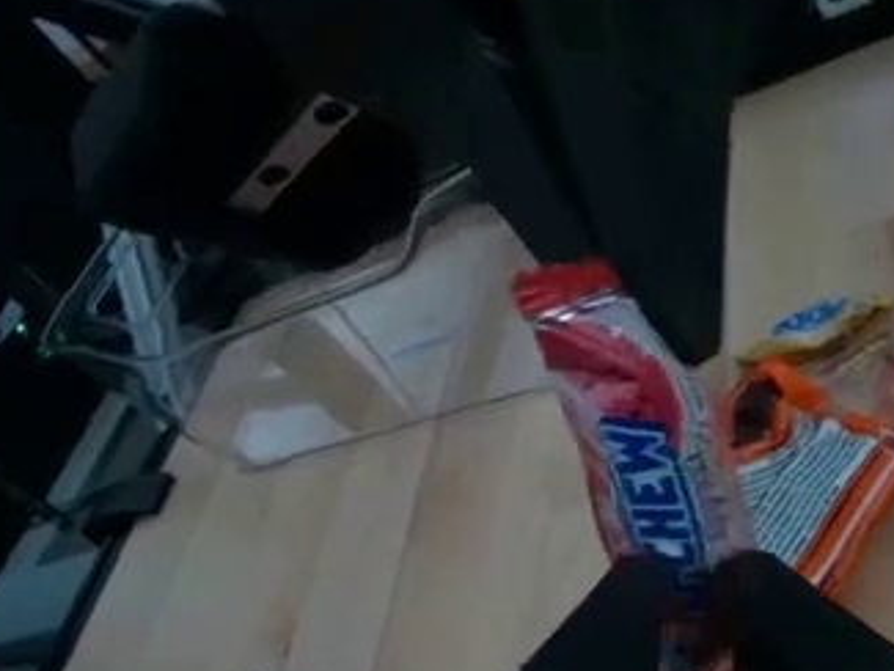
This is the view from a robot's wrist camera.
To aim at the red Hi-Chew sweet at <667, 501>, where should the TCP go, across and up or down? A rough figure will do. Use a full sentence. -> Pointing the fingers straight at the red Hi-Chew sweet at <667, 501> calls for a shift of 0 cm to the left and 1 cm up.
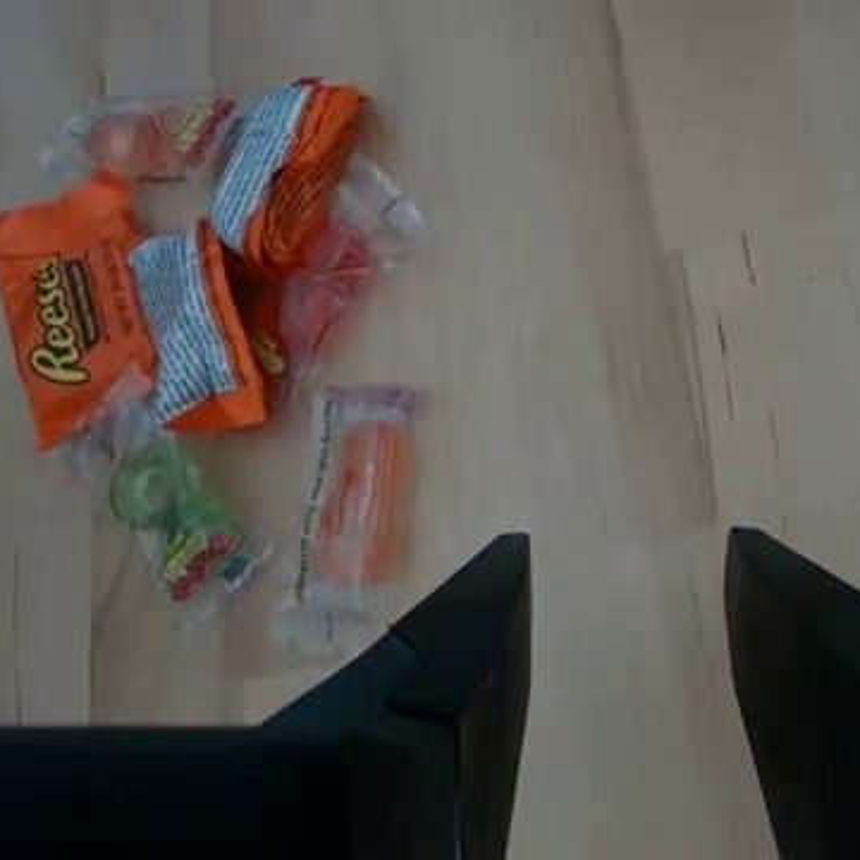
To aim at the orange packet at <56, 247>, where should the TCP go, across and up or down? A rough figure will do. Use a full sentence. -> Pointing the fingers straight at the orange packet at <56, 247> calls for a shift of 17 cm to the left and 2 cm up.
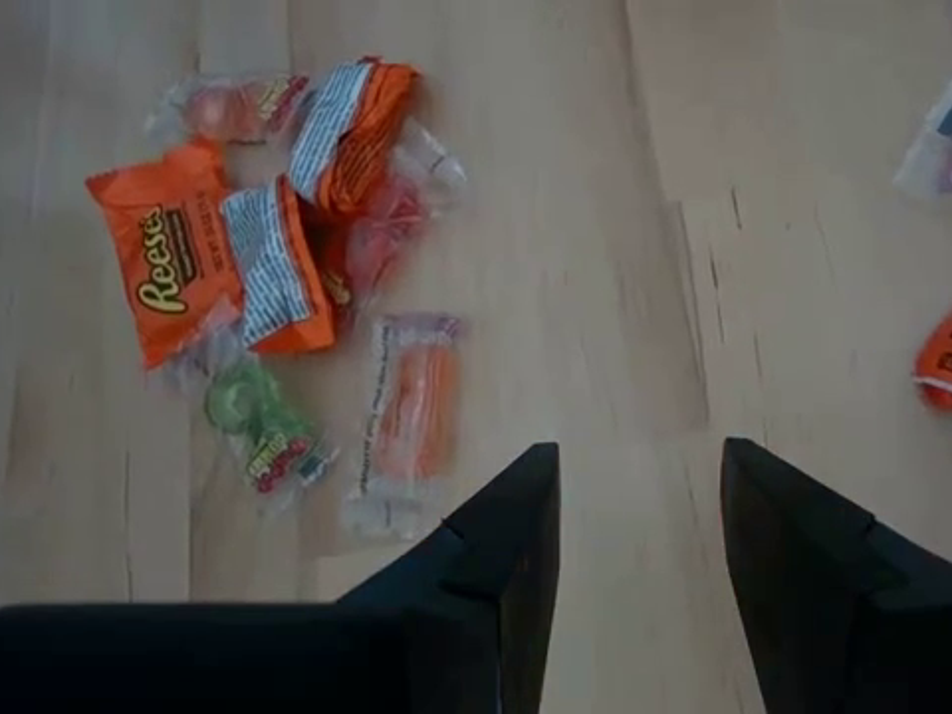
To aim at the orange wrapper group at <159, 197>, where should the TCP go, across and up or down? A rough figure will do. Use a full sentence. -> Pointing the fingers straight at the orange wrapper group at <159, 197> calls for a shift of 17 cm to the left and 3 cm up.
